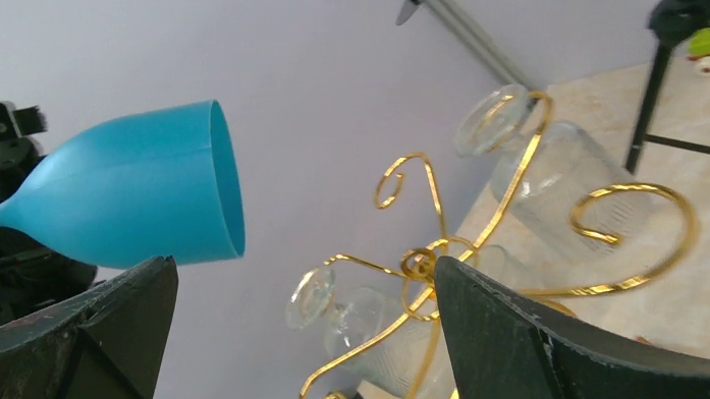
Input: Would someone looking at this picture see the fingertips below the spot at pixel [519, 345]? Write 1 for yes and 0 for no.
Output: 0
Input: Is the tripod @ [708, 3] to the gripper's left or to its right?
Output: right
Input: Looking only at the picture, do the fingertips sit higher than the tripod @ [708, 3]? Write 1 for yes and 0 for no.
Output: 0
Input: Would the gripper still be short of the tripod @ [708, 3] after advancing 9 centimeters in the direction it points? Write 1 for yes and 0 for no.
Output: 1
